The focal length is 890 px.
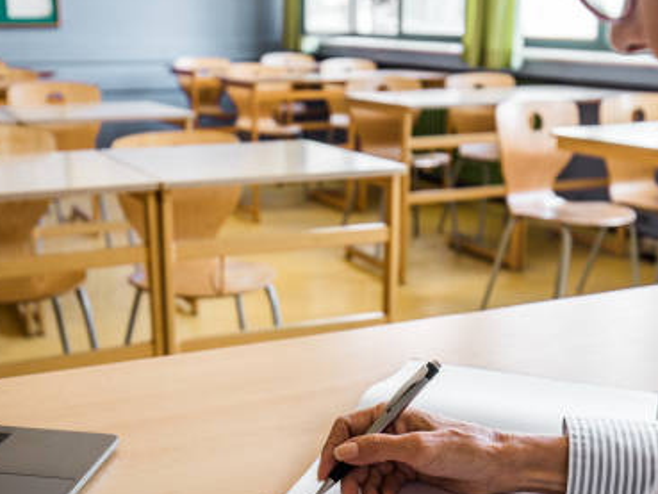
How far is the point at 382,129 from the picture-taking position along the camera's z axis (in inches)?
186

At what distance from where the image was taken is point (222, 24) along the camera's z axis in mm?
7645

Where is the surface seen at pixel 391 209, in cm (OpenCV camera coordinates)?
(19, -11, 266)

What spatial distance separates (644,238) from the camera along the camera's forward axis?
4.67 m

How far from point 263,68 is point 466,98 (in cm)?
237

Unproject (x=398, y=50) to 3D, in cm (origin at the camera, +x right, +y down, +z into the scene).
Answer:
(51, -144, 664)

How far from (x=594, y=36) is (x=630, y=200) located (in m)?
1.81

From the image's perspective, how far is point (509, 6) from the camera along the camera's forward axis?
5.24 meters

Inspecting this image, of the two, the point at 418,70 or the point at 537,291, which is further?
the point at 418,70

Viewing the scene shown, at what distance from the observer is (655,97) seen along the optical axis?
3937 millimetres

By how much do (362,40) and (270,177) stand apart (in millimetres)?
4932

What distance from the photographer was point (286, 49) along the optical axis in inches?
307

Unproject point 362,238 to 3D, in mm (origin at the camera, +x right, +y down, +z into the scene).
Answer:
(100, -26, 2635)

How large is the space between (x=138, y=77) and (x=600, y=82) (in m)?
4.01

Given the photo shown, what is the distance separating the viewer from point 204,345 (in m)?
2.47

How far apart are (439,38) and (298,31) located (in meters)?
1.72

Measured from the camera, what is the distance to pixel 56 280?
2.59 m

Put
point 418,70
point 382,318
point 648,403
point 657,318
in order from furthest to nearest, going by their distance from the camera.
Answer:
point 418,70
point 382,318
point 657,318
point 648,403

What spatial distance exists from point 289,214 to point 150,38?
2.69m

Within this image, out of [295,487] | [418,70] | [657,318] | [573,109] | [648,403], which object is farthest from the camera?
[418,70]

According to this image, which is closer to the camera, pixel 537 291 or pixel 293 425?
pixel 293 425

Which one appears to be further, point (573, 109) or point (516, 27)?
point (516, 27)

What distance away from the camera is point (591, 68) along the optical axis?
4955 millimetres
